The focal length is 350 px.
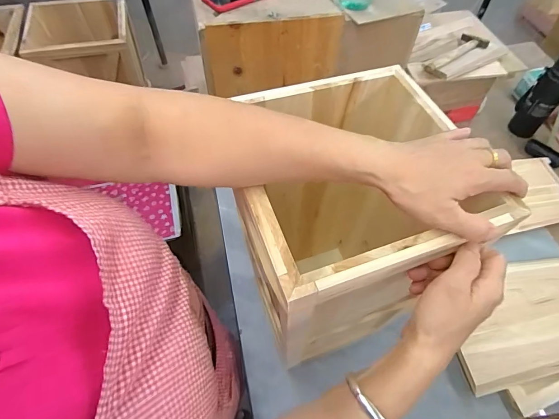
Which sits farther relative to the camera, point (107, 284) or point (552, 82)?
point (552, 82)

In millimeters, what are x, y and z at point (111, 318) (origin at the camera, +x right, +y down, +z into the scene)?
(-101, 66, 219)

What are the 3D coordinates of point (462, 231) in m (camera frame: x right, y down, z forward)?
(0.162, 0.019, 0.298)

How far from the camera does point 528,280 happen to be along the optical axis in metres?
0.724

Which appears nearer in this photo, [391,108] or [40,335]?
[40,335]

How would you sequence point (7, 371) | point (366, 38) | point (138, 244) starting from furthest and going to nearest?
point (366, 38) → point (138, 244) → point (7, 371)

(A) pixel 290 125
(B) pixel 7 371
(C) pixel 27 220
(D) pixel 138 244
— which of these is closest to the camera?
(B) pixel 7 371

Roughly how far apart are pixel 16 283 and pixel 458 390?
71.1 cm

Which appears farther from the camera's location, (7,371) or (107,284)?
(107,284)

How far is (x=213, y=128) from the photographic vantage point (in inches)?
11.91

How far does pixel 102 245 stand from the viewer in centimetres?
23.2

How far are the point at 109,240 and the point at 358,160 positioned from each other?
0.204 m

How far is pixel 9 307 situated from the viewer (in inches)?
7.68

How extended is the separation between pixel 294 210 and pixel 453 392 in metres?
0.449

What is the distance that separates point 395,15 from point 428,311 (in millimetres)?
679

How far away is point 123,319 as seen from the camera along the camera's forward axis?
22.9 centimetres

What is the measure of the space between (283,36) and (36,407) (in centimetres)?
71.0

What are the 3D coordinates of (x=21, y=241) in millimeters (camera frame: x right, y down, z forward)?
(-149, 19, 213)

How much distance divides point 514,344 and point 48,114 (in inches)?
32.04

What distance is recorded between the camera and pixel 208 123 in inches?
11.87

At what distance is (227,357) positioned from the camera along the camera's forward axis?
58.6 centimetres

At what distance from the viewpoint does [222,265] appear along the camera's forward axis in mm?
1507

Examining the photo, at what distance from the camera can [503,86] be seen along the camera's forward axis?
113.2 centimetres
